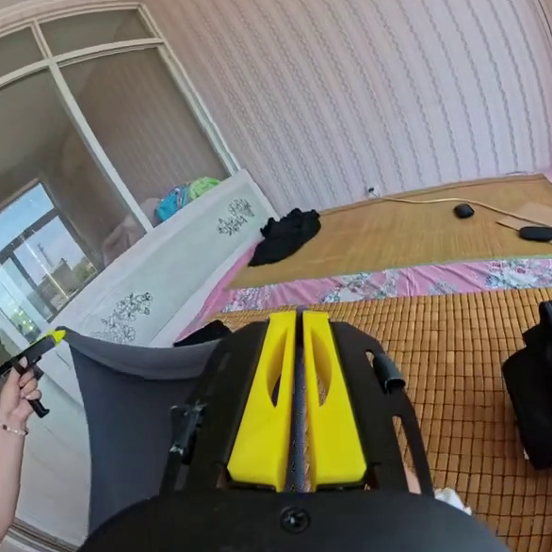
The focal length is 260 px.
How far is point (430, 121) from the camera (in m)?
1.143
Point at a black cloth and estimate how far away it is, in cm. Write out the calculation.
Position in the image: (286, 235)
Edge pixels: (255, 248), (319, 221)
Size in pixels = √((319 - 255)² + (248 - 221)²) = 69 px
Physical size ≈ 44.2 cm
Distance from the camera = focal length × physical size / size in pixels = 260 × 44.2 / 69 = 166.6 cm
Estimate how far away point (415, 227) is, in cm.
110.8
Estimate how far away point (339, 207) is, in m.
1.701
